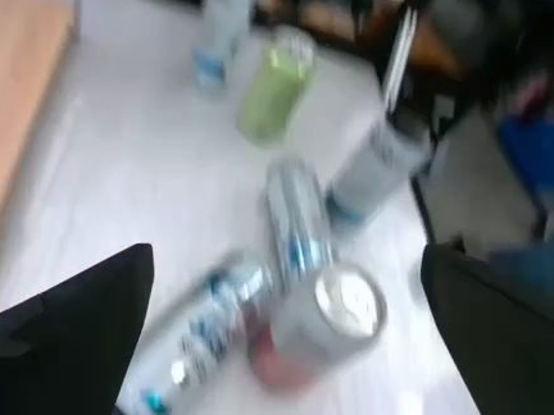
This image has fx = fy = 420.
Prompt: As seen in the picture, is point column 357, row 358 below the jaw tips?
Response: yes

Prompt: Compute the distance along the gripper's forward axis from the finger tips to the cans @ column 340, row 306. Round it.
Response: 13 cm

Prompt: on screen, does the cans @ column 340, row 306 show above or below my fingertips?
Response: below

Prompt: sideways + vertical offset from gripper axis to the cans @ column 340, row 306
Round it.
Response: right by 5 cm, down by 11 cm

